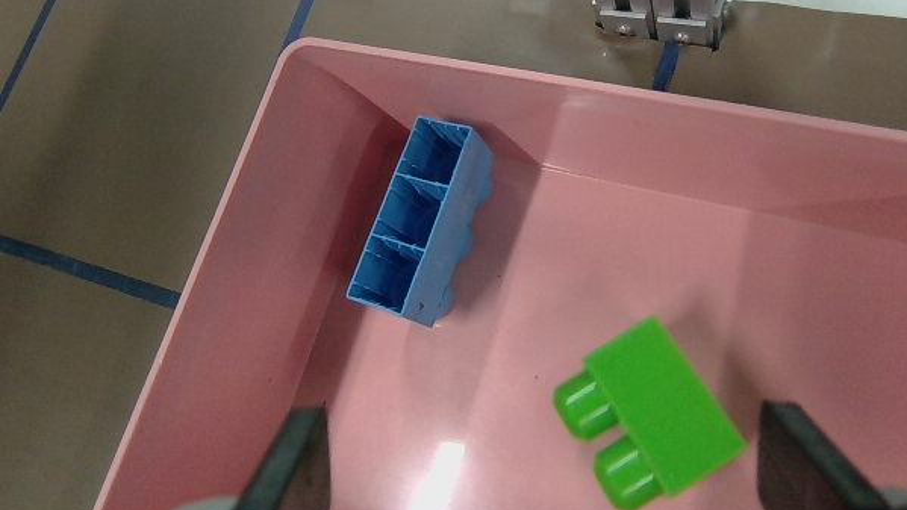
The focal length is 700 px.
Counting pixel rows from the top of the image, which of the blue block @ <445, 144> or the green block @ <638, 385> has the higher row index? the green block
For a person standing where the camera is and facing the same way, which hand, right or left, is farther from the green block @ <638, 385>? left
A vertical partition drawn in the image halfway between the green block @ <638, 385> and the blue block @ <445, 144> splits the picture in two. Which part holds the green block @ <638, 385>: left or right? right
